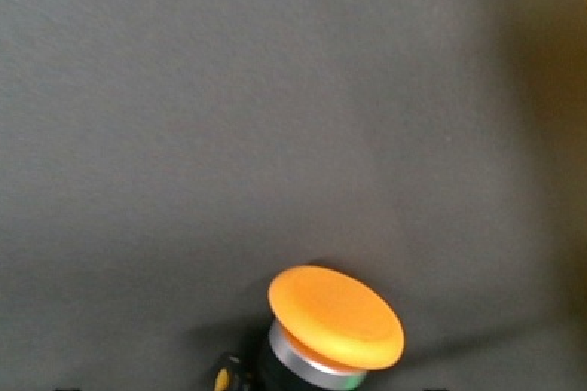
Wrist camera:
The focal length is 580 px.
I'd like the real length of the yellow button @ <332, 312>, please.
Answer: 40 mm
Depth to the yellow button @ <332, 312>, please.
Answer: 156 mm
